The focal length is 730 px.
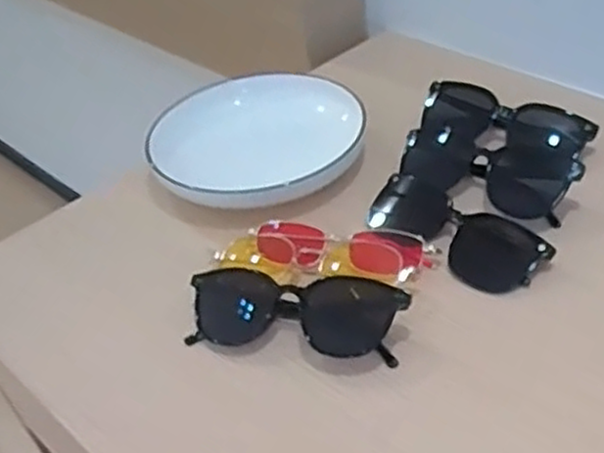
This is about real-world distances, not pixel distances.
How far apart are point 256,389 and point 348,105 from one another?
0.840ft

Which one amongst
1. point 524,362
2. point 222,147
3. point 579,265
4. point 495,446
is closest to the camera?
point 495,446

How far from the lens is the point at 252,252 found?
1.780ft

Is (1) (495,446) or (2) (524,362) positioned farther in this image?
(2) (524,362)

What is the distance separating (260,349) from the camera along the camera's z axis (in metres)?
0.47

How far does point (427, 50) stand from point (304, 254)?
337 millimetres

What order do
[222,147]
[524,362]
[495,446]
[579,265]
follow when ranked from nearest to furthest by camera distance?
1. [495,446]
2. [524,362]
3. [579,265]
4. [222,147]

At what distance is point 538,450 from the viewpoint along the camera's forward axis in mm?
391

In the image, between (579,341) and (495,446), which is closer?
(495,446)

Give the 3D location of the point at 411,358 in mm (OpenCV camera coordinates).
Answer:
(67, 80, 439)

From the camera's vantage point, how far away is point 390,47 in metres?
0.75

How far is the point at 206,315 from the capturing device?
0.48 m

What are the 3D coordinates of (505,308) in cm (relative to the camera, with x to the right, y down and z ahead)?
(13.1, 5.3, 46.0)

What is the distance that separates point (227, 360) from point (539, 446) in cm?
19.5

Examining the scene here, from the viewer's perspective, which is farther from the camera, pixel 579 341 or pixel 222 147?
pixel 222 147

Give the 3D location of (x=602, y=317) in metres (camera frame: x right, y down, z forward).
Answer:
(0.194, 0.059, 0.453)

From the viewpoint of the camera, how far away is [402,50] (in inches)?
29.31

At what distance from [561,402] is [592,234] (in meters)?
0.14

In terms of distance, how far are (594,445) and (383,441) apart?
0.12 meters

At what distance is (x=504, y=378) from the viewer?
0.42 meters

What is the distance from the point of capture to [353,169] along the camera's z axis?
590 millimetres

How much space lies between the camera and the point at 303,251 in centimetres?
50.5
